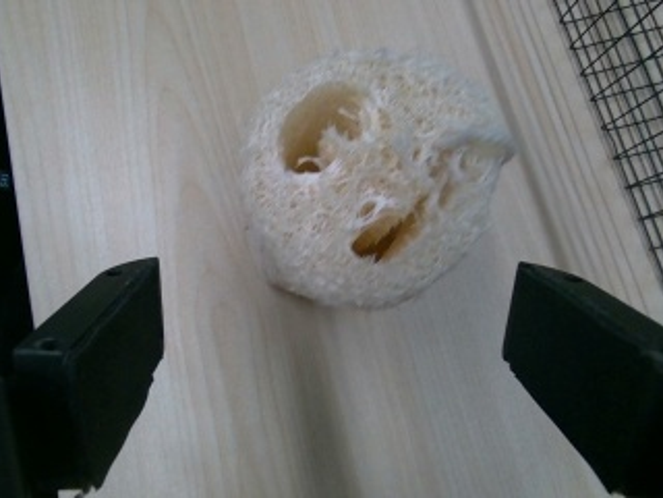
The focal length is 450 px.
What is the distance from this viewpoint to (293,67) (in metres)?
0.195

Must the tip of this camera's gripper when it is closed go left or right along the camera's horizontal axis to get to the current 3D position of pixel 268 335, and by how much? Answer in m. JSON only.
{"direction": "left", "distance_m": 0.023}

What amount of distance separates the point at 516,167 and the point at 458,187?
0.105 m

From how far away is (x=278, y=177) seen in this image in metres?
0.107

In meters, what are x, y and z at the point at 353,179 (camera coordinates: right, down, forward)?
(0.005, -0.016, 0.108)

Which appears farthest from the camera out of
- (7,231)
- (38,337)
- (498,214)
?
(7,231)

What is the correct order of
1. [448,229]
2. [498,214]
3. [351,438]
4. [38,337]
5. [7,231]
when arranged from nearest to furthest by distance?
1. [38,337]
2. [448,229]
3. [351,438]
4. [498,214]
5. [7,231]

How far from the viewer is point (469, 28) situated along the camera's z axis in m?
0.207

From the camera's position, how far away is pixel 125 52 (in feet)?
0.618

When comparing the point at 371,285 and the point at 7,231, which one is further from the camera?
the point at 7,231

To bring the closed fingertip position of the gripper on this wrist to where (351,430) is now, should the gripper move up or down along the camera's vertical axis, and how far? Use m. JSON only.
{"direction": "down", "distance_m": 0.061}

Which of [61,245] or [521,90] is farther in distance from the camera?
[521,90]

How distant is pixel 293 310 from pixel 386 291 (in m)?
0.078

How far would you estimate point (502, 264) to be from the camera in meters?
0.187

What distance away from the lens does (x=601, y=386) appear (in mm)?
76

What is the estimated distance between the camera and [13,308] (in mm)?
249

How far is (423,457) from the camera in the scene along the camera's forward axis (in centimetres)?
16.9

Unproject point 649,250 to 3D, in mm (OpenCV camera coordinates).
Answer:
(128, 0, 194)

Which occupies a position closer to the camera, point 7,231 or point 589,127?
point 589,127

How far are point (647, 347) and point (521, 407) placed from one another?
120mm

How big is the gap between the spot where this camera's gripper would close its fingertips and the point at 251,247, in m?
0.072

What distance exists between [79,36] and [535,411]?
9.58 inches

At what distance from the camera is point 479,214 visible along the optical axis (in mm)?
104

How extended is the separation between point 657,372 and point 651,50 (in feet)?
0.668

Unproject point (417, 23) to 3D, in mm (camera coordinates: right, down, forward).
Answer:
(38, -101, 205)

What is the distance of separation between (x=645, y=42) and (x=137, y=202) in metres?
0.233

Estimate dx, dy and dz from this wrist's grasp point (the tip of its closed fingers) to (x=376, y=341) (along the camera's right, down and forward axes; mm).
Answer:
(19, 29, 63)
